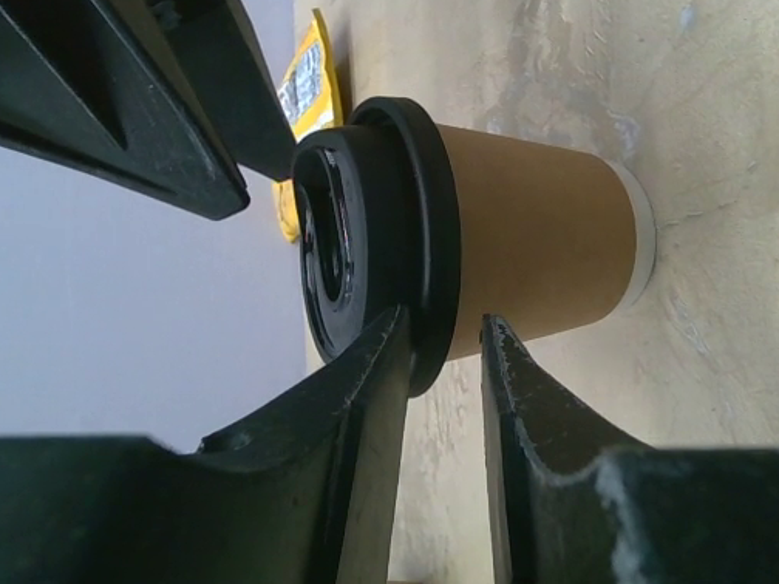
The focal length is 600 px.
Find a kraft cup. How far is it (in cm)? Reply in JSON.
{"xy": [530, 244], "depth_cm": 17.6}
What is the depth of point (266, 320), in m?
0.69
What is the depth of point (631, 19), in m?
0.22
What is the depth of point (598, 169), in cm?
21.4
